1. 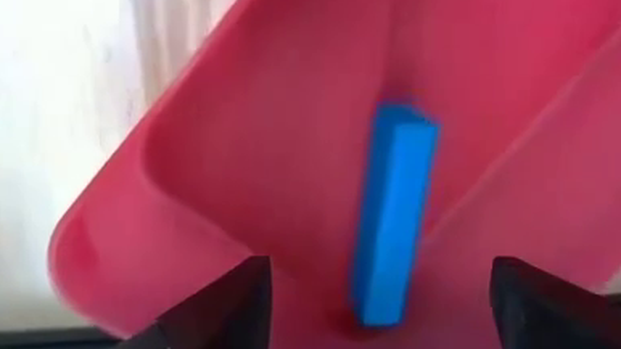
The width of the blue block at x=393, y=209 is 2.1 cm.
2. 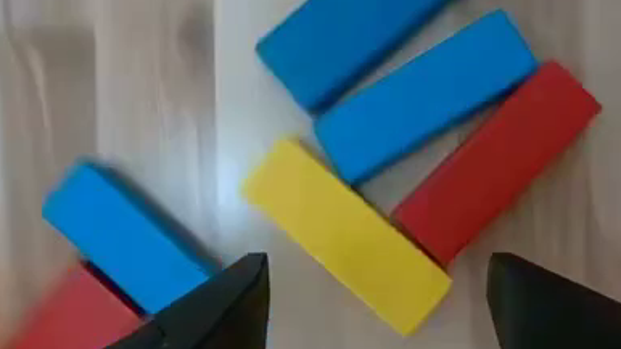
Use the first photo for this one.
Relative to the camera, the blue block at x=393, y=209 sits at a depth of 17.0 cm.
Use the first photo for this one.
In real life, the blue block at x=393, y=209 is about 7.9 cm long.
